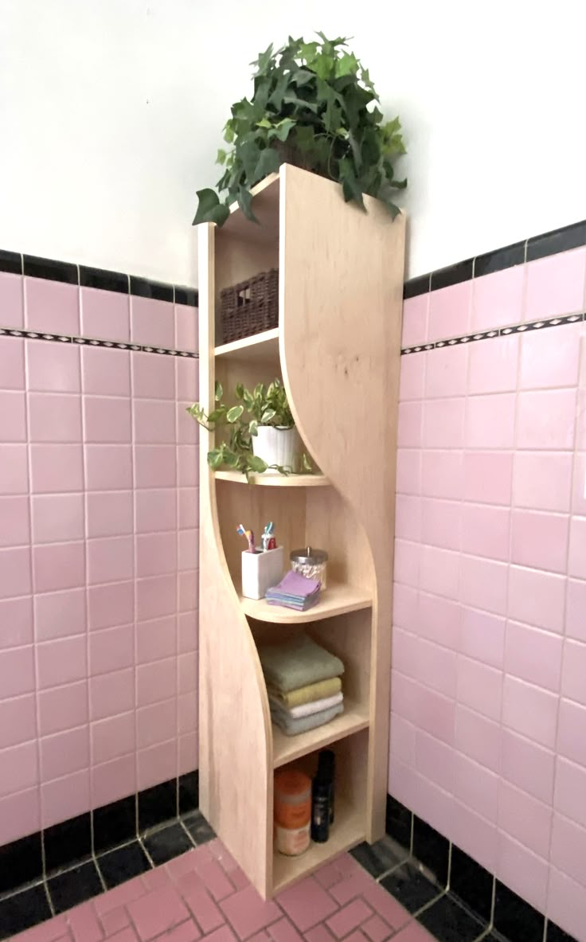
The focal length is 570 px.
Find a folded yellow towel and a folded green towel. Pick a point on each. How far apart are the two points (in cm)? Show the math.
Folded yellow towel: pixel (306, 693), depth ≈ 113.1 cm
Folded green towel: pixel (298, 663), depth ≈ 117.0 cm
Difference in the image plane ≈ 4.7 cm
Depth difference = 117.0 − 113.1 = 3.9 cm
Total distance = √(difference in the image plane² + depth difference²) = √(4.7² + 3.9²) = 6.1 cm
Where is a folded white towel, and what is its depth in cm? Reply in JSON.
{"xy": [307, 706], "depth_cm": 113.2}
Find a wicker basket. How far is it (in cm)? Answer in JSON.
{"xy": [250, 306], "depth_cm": 108.6}
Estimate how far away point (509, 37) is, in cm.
94.1
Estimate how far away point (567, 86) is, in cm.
87.9
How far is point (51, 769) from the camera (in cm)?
109.5
